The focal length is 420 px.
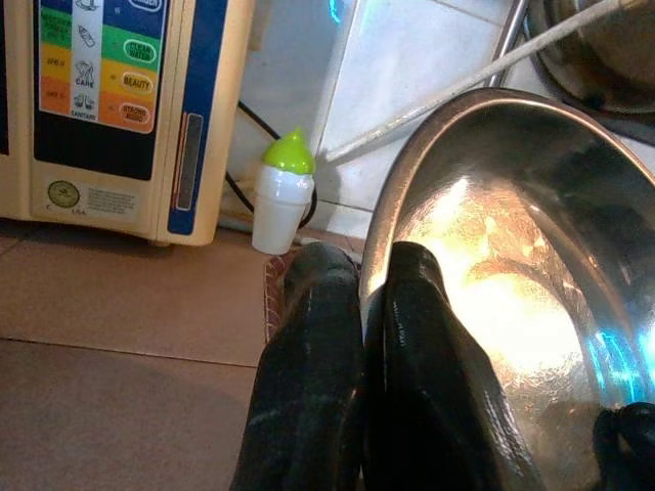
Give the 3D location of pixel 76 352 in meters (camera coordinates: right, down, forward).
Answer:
(-0.130, 0.054, 0.206)

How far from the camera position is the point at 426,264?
85 mm

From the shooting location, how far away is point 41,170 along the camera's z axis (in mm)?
264

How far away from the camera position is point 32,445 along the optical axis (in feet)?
0.521

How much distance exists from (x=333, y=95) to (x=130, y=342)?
0.329 meters

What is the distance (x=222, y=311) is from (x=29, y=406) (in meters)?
0.124

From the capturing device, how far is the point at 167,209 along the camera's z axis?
293 mm

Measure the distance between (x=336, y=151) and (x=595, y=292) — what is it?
328mm

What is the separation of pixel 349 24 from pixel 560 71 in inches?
9.69

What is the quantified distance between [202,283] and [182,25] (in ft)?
0.569

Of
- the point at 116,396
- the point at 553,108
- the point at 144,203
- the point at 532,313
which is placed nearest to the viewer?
the point at 553,108

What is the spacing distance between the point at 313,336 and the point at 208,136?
0.817ft

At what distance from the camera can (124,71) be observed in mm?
254

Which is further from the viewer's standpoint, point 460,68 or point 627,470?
point 460,68

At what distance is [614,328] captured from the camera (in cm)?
17.9

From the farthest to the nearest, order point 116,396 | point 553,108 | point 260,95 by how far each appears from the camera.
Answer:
point 260,95 → point 116,396 → point 553,108

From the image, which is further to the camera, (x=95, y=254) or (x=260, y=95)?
(x=260, y=95)

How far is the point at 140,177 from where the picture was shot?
280 millimetres

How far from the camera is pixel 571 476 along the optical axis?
0.483 ft

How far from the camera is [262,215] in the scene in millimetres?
373

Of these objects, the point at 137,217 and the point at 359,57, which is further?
the point at 359,57

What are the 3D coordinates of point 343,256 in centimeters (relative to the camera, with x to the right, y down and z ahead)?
(0.2, 0.2, 9.1)

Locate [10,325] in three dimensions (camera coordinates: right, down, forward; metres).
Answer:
(-0.166, 0.041, 0.209)
